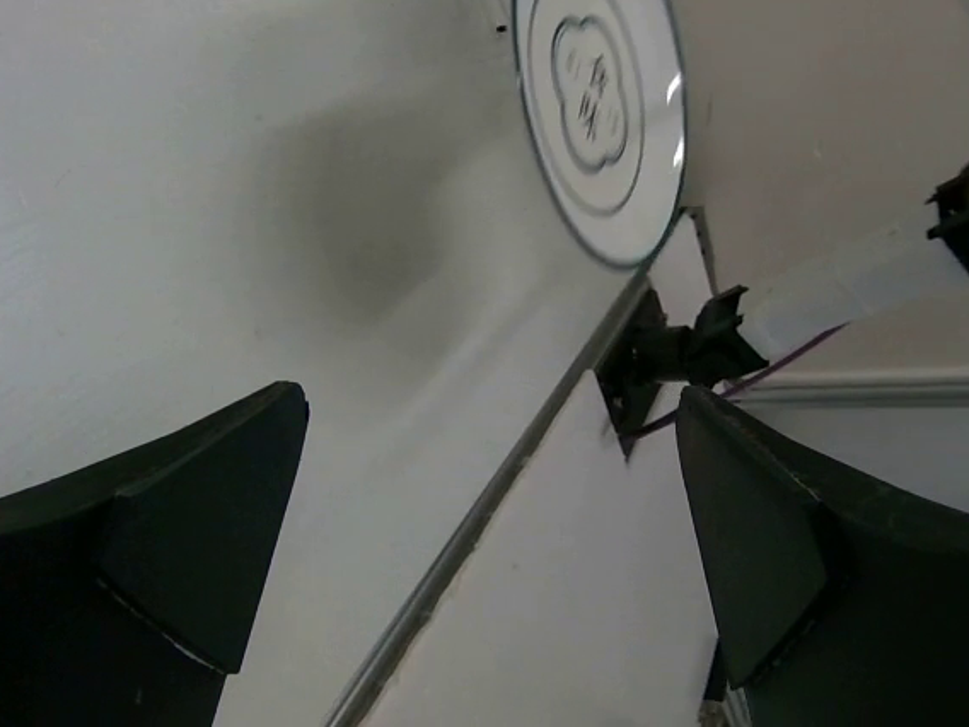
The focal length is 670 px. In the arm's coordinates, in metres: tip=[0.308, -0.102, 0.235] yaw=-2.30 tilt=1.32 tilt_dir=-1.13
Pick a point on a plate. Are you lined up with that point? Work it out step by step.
Plate: at (594, 36)
Where the gripper would land if lowered straight down: (47, 427)
Offset right in the image ≈ 0.142 m
Offset up in the image ≈ 0.192 m
Image right, in the arm's axes = (cos(yaw), sin(yaw)) = (cos(-2.30), sin(-2.30)) = (-0.666, -0.746)
Image up, in the arm's axes = (-sin(yaw), cos(yaw)) = (0.746, -0.666)
Move = offset right * image right + offset up * image up = 0.142 * (-0.666, -0.746) + 0.192 * (0.746, -0.666) = (0.049, -0.234) m
New position = tip + move = (0.308, -0.102) + (0.049, -0.234) = (0.357, -0.336) m
Distance to move = sqrt(0.049^2 + (-0.234)^2) = 0.239 m
Lined up (within 0.02 m)? 0.239 >= 0.02, so no
